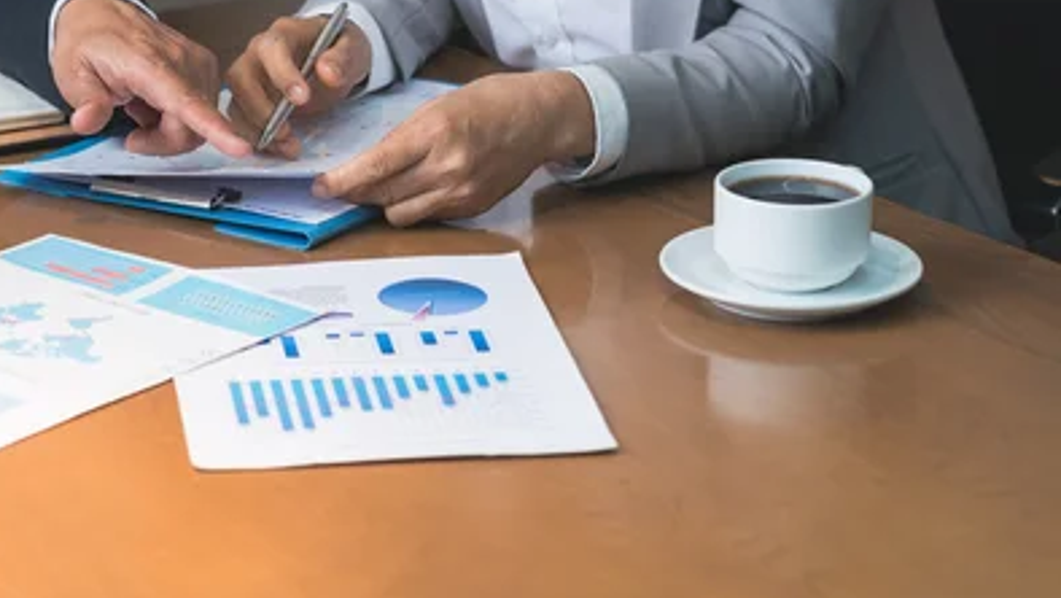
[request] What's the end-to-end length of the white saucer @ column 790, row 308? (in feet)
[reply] ~0.4 feet
